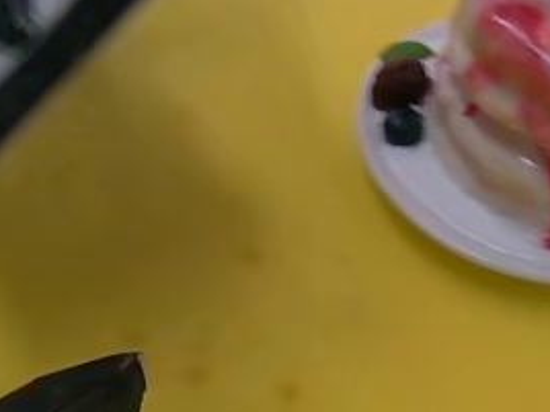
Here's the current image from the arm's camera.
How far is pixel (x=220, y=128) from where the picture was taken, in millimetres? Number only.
269
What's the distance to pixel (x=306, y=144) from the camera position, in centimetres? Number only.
26.7
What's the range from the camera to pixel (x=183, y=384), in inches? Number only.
8.2
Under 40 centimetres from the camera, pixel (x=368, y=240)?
yes
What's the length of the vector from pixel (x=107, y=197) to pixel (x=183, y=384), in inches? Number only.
2.6
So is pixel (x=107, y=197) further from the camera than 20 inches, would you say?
no
